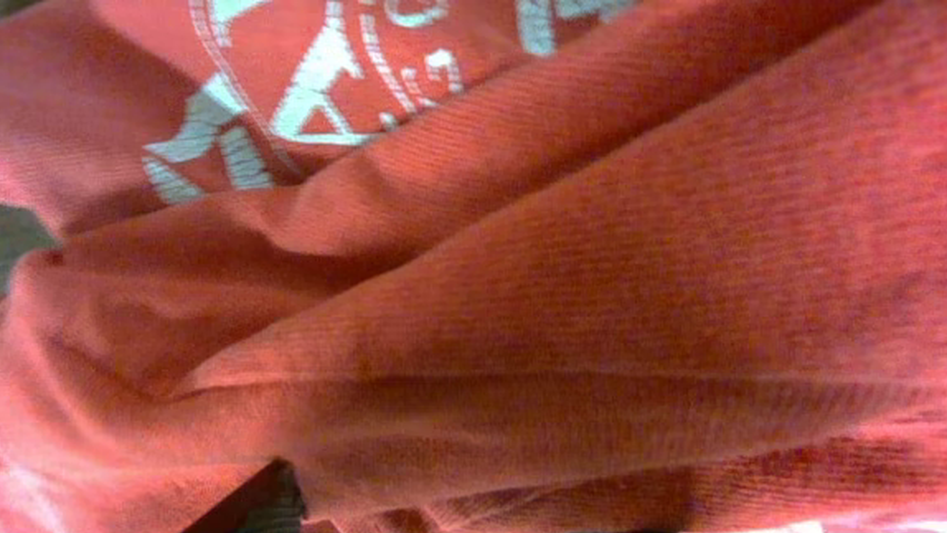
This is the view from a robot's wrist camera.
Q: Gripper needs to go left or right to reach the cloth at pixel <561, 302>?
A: right
